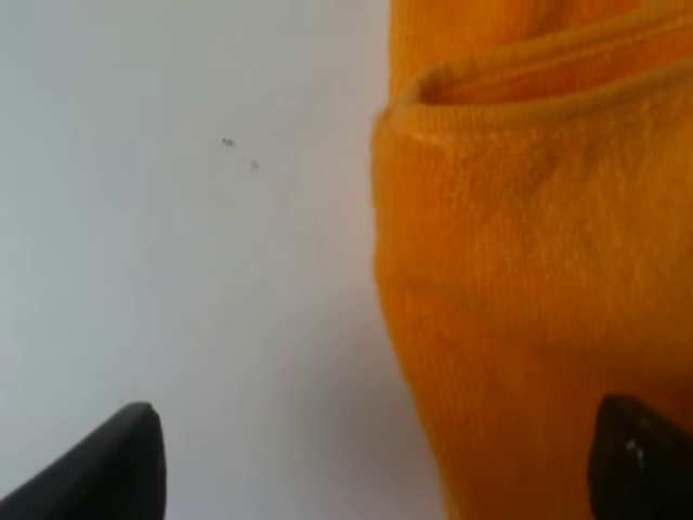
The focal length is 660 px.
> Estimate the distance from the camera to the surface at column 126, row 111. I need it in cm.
16.6 cm
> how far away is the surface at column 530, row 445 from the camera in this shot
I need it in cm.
16.3 cm
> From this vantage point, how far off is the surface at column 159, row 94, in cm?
16.7 cm
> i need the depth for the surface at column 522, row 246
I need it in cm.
16.0 cm
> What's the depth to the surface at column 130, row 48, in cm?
16.7 cm
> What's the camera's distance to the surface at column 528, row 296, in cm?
15.9 cm
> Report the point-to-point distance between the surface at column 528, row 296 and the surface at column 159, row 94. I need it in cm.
10.4 cm
